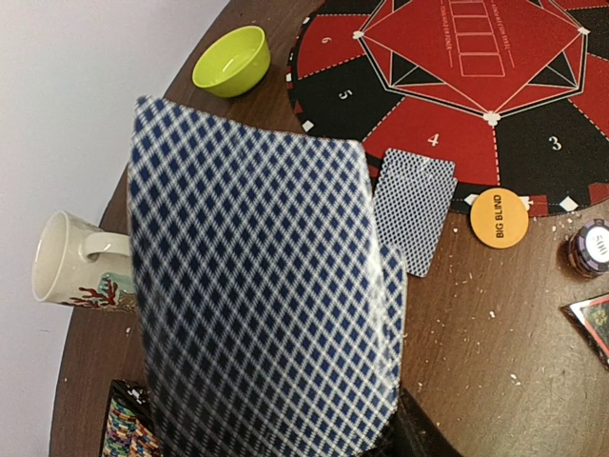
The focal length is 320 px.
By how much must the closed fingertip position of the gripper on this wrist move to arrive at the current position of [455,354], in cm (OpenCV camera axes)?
(10.4, 3.4, 11.7)

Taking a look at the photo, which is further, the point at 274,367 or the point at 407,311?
the point at 407,311

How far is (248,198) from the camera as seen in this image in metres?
0.065

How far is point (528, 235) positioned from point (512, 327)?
7.3 centimetres

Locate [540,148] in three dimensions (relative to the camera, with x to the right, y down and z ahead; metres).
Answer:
(0.197, -0.078, 0.224)

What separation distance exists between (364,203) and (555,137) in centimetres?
26.0

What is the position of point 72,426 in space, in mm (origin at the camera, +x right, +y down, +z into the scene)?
(-387, 302, 351)

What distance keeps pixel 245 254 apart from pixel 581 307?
9.50 inches

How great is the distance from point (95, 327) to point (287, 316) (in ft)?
1.507

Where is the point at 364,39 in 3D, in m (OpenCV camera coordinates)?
(0.063, -0.245, 0.340)

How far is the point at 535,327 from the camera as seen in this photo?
192mm

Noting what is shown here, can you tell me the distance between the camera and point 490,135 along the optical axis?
0.805ft

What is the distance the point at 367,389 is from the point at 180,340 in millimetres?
45

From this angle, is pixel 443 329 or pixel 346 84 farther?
pixel 346 84

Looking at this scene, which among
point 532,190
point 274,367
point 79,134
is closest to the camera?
point 274,367

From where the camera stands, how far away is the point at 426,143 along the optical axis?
0.267 metres

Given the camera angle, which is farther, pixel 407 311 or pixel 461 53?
pixel 461 53

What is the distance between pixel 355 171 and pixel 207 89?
1.167 feet

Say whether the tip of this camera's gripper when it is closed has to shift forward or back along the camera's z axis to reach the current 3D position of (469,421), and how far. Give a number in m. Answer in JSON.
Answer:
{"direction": "forward", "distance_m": 0.096}

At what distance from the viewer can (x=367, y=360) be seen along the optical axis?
7.1 centimetres

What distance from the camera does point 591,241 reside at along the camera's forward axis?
0.559 ft

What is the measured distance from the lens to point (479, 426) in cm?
18.5

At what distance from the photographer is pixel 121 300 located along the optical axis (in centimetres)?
28.5

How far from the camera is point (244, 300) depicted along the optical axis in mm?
61

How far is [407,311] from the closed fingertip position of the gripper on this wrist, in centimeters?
15.9

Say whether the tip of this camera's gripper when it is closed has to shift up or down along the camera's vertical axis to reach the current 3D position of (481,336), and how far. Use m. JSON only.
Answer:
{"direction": "down", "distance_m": 0.020}

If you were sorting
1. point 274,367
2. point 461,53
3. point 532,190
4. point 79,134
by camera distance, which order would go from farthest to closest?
1. point 79,134
2. point 461,53
3. point 532,190
4. point 274,367
